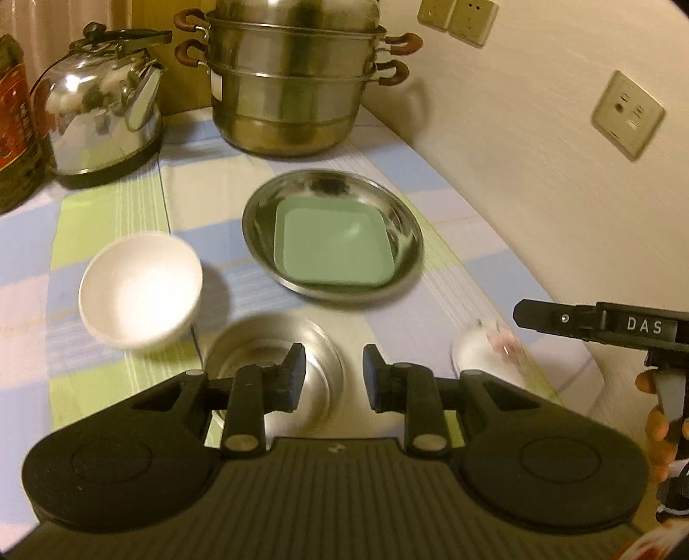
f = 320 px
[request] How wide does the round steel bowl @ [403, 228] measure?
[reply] 21.0 cm
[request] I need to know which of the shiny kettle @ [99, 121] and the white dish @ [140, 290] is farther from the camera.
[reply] The shiny kettle
